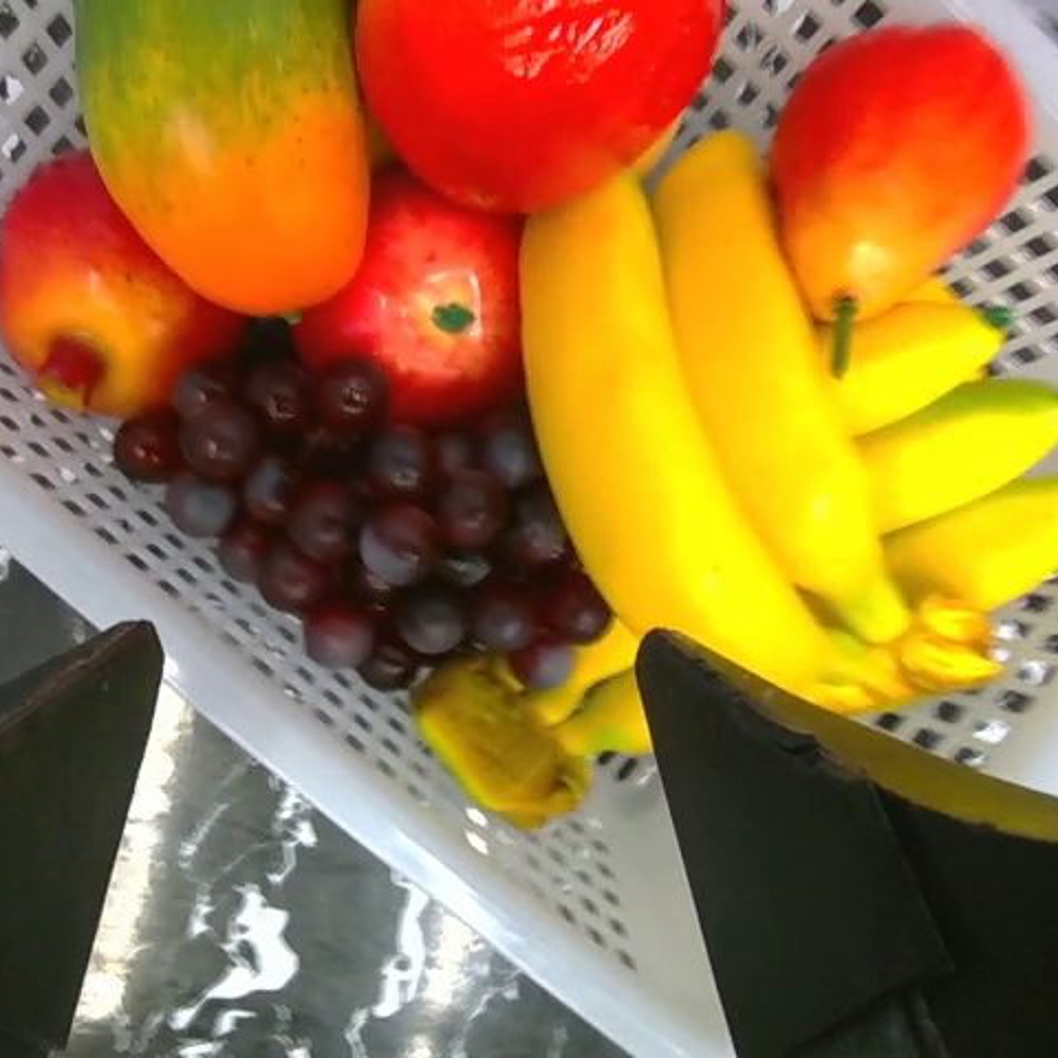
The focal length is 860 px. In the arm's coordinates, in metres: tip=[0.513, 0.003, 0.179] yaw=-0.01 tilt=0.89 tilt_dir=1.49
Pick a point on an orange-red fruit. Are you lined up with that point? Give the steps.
Orange-red fruit: at (900, 153)
Spot straight below the gripper: (374, 614)
Offset right in the image ~ 0.120 m
Offset up in the image ~ 0.111 m
Image right, in the arm's axes = (cos(yaw), sin(yaw)) = (cos(-0.01), sin(-0.01)) = (1.000, -0.010)
Image up, in the arm's axes = (-sin(yaw), cos(yaw)) = (0.010, 1.000)
Move = offset right * image right + offset up * image up = 0.120 * (1.000, -0.010) + 0.111 * (0.010, 1.000) = (0.121, 0.110) m
Target = tip + move = (0.513, 0.003) + (0.121, 0.110) = (0.634, 0.113) m
Distance to move = sqrt(0.121**2 + 0.110**2) = 0.164 m
Lined up (within 0.02 m)? 0.164 >= 0.02, so no
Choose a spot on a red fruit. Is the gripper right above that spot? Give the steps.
Red fruit: at (95, 318)
Spot straight below the gripper: (374, 614)
Offset right in the image ~ -0.075 m
Offset up in the image ~ 0.077 m
Image right, in the arm's axes = (cos(yaw), sin(yaw)) = (cos(-0.01), sin(-0.01)) = (1.000, -0.010)
Image up, in the arm's axes = (-sin(yaw), cos(yaw)) = (0.010, 1.000)
Move = offset right * image right + offset up * image up = -0.075 * (1.000, -0.010) + 0.077 * (0.010, 1.000) = (-0.074, 0.078) m
Target = tip + move = (0.513, 0.003) + (-0.074, 0.078) = (0.439, 0.081) m
Distance to move = sqrt((-0.074)**2 + 0.078**2) = 0.108 m
Lined up (within 0.02 m)? 0.108 >= 0.02, so no
